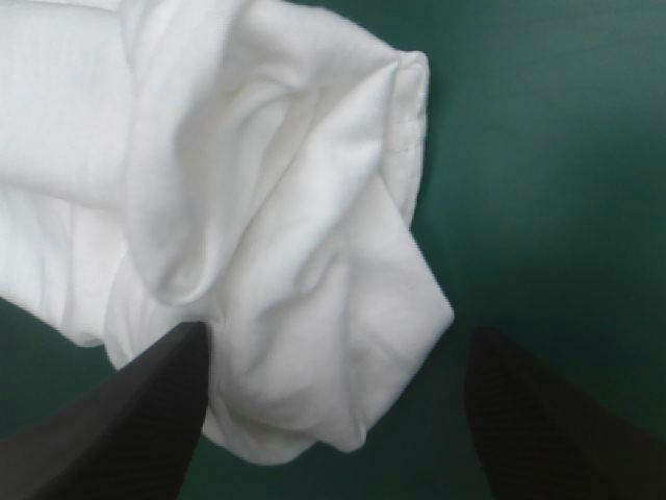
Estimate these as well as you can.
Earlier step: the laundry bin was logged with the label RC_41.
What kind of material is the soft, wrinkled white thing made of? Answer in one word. fabric
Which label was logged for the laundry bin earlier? RC_41
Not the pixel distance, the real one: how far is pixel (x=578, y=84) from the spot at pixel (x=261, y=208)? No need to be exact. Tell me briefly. 8cm or so.
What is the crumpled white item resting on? a dark green surface
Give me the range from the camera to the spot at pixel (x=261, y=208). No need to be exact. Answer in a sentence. It's 12cm away.
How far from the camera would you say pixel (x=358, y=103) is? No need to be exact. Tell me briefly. Maybe 12cm.
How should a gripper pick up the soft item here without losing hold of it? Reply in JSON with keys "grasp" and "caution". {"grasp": "pinch a raised fold and lift slowly", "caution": "avoid dragging or snagging the fabric"}
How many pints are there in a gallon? 8 pints
